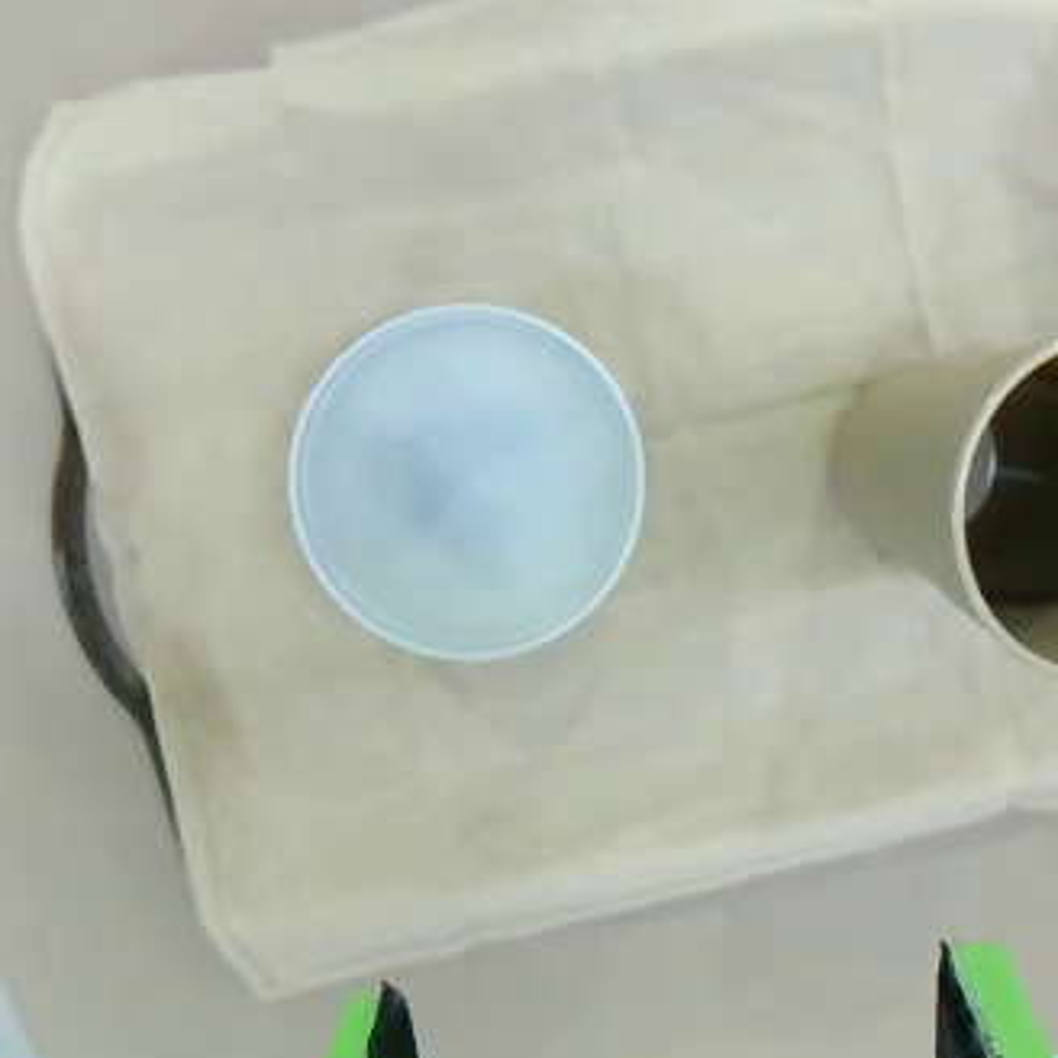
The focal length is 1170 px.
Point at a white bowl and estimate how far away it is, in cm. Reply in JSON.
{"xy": [462, 479], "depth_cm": 40.7}
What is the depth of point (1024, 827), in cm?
49.3
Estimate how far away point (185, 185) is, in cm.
38.8
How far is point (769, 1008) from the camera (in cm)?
48.9
